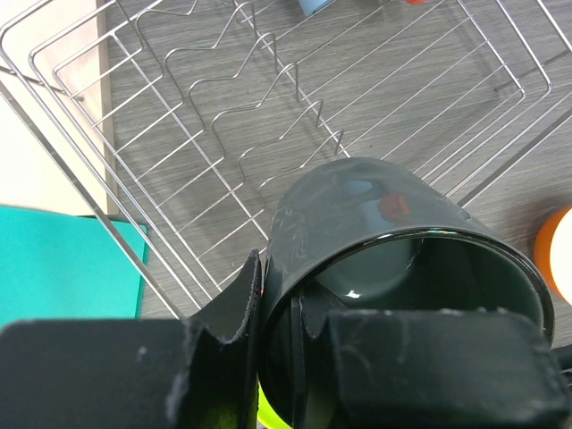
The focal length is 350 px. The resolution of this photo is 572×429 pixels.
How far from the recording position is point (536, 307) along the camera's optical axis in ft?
0.34

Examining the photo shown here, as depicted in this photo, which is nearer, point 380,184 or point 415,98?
point 380,184

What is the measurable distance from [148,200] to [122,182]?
0.103 feet

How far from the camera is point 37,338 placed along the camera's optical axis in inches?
1.28

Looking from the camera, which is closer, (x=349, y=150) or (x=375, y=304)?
(x=375, y=304)

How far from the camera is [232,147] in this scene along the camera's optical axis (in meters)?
0.35

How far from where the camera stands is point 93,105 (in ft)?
1.07

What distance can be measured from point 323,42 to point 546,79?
249 millimetres

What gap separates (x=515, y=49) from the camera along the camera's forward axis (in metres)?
0.38

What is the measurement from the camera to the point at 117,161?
34.8cm

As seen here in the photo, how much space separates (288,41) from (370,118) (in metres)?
0.12

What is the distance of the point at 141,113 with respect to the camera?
1.138 feet

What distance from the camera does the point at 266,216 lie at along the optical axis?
0.36m

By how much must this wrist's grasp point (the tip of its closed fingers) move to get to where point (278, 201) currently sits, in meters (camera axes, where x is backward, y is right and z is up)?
(-0.211, -0.005, 0.033)

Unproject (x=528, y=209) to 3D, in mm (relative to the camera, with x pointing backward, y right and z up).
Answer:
(-383, 266, 8)

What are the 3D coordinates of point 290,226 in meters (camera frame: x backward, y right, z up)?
(-0.130, 0.001, -0.004)

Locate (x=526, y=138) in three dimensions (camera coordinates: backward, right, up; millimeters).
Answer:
(-382, 264, 86)

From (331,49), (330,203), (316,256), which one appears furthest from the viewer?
(331,49)

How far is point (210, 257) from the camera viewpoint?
0.35 m

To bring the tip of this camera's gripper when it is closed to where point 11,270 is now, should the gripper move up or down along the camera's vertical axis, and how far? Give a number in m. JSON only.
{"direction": "down", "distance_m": 0.033}

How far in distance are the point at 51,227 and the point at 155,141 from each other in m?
0.13

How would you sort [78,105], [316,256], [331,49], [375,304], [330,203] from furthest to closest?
1. [331,49]
2. [78,105]
3. [375,304]
4. [330,203]
5. [316,256]

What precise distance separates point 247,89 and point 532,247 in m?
0.35

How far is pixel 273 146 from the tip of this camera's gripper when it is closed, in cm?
22.8

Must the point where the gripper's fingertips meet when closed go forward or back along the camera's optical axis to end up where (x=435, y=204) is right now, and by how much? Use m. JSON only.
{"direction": "back", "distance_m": 0.043}

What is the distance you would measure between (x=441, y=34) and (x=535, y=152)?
166 mm
